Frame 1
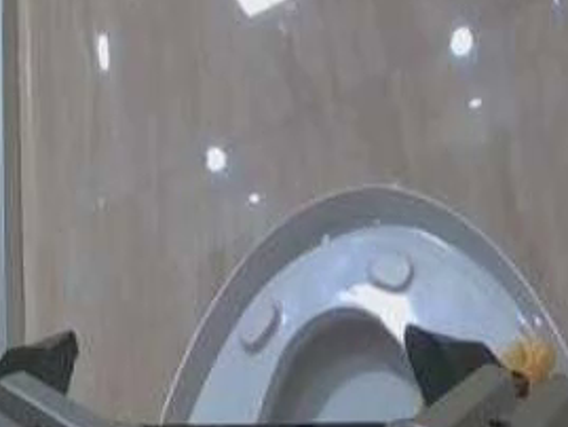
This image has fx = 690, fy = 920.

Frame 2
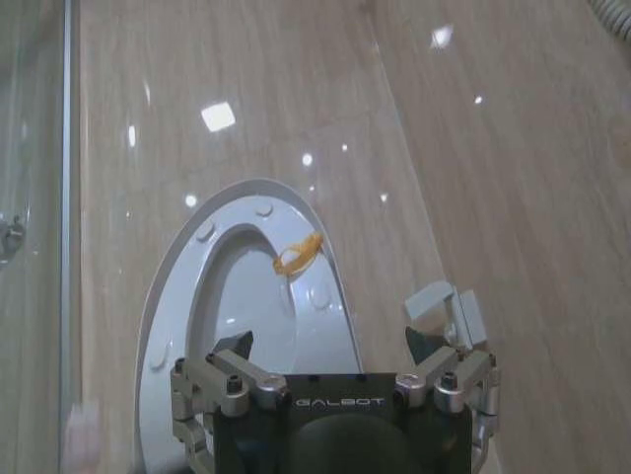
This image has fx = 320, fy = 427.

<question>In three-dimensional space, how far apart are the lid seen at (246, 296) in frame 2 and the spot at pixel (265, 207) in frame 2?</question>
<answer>~14 cm</answer>
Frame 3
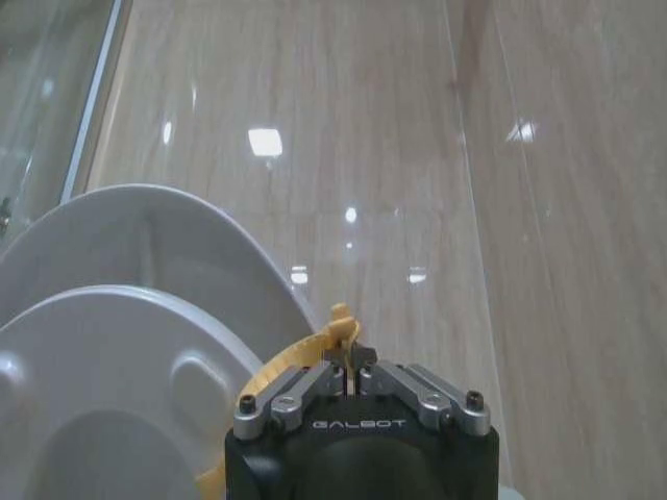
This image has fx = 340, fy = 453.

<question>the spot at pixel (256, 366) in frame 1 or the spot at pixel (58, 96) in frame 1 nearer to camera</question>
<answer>The spot at pixel (256, 366) in frame 1.</answer>
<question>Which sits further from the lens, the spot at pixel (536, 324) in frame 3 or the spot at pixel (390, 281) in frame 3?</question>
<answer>The spot at pixel (390, 281) in frame 3 is further.</answer>
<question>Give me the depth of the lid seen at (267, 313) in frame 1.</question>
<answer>65 cm.</answer>
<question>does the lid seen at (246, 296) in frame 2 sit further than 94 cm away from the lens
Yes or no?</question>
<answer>No</answer>
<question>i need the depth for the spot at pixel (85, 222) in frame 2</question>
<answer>103 cm or so.</answer>
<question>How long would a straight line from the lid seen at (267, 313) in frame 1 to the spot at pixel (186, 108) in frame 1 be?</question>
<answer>About 49 cm.</answer>
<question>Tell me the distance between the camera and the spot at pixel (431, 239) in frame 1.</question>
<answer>Roughly 60 cm.</answer>
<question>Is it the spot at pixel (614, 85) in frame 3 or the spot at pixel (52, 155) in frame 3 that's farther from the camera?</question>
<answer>The spot at pixel (52, 155) in frame 3.</answer>
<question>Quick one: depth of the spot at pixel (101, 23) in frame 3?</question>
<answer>Depth: 109 cm.</answer>
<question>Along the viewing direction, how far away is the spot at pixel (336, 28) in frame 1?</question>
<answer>Roughly 101 cm.</answer>
